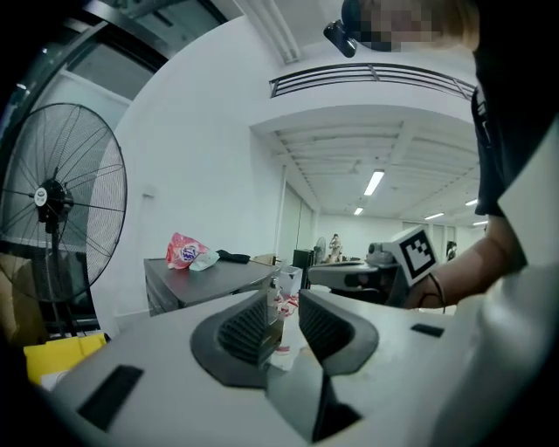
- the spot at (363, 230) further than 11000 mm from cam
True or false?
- False
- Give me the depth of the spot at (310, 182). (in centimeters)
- Approx. 365 cm
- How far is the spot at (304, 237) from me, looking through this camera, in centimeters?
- Approx. 475 cm
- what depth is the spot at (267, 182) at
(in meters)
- Approx. 2.11 m
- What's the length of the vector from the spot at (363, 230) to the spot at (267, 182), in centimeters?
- Approx. 465 cm
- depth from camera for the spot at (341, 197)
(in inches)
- Approx. 170 in
